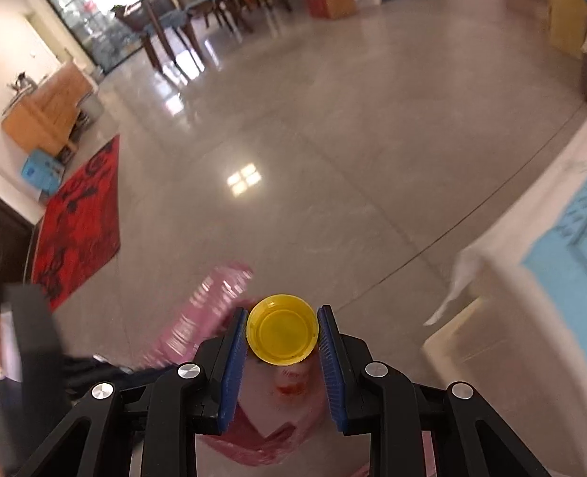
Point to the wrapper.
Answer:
(203, 314)

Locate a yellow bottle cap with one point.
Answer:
(282, 334)

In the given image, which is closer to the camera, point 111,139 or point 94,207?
point 94,207

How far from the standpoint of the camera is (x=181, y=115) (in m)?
1.269

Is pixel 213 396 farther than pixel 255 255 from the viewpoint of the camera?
No

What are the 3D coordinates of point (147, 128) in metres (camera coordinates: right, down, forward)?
(-0.782, -0.603, 1.351)

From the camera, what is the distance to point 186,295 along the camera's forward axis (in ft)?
2.280

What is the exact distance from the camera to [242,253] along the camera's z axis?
71.3 centimetres

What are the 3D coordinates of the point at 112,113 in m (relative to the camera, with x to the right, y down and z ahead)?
(-1.428, -1.006, 1.836)

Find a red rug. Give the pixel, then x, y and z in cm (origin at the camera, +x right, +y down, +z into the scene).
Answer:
[85, 220], at (-95.2, -9.0, 108.4)

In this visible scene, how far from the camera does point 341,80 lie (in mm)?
1016

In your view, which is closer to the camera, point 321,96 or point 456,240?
point 456,240

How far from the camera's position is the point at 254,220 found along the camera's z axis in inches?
29.84

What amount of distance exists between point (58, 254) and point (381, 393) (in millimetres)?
1486

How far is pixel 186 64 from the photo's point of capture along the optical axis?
5.885ft

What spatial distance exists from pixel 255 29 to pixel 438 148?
186.1cm

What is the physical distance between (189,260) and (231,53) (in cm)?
154.0

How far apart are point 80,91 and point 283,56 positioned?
227.4 cm

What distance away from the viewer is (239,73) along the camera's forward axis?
134.5 centimetres

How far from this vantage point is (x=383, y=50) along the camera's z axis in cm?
108.5
